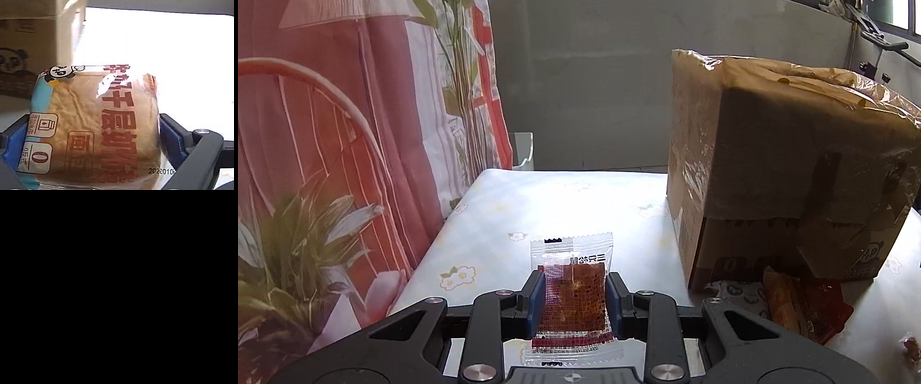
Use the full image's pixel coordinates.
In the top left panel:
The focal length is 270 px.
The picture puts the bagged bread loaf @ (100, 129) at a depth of 11.6 cm.
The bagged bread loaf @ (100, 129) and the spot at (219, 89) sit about 25.9 cm from each other.
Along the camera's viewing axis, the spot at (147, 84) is 13.1 cm out.
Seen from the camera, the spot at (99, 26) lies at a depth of 44.8 cm.
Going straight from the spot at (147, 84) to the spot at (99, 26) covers 33.8 cm.
